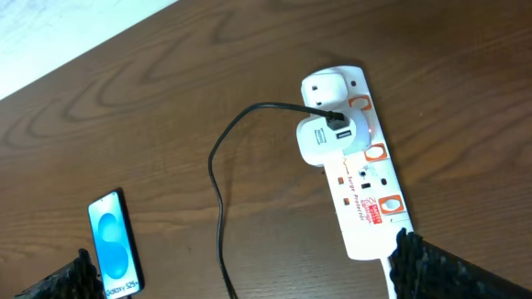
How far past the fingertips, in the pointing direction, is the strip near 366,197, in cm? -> Approx. 18.6 cm.
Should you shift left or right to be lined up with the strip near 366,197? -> Right.
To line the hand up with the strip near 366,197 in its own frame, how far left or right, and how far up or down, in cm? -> 13.0 cm to the right, then 8.4 cm down.
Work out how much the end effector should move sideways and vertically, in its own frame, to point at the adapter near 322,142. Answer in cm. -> 8.4 cm to the right, then 3.1 cm down.
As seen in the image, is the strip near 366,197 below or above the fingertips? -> Above.
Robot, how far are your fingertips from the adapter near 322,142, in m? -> Approx. 0.222 m.
